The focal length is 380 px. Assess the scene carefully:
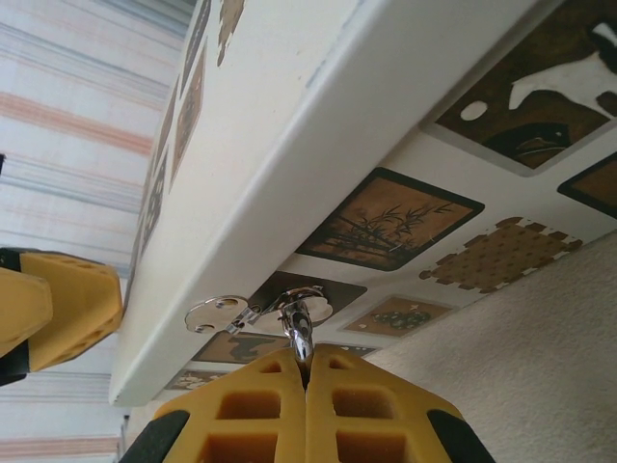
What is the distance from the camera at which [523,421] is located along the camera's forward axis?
0.094 metres

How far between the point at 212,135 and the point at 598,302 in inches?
3.86

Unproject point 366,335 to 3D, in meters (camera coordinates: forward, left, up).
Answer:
(0.127, -0.020, -0.036)

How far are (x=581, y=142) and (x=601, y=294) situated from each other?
0.042 m

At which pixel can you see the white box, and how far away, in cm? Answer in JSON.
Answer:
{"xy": [317, 124], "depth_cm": 5.3}

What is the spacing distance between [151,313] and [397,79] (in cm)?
9.4

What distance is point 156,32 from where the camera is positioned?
2.221 ft

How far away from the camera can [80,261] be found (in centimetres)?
18.7

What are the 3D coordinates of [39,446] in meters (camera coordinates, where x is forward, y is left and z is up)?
(0.610, 0.432, -0.350)

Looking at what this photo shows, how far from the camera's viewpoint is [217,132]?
8.9 centimetres

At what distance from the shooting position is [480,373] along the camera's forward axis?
107mm

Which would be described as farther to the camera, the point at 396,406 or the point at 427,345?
the point at 427,345

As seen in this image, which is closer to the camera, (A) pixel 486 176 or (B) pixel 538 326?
(A) pixel 486 176

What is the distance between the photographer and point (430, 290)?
4.14 inches

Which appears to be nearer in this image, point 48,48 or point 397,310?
point 397,310

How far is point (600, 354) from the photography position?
84 millimetres

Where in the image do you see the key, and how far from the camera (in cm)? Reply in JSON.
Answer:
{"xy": [301, 333], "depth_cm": 8.9}

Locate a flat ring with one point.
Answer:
(215, 311)

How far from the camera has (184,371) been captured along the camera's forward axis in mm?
126
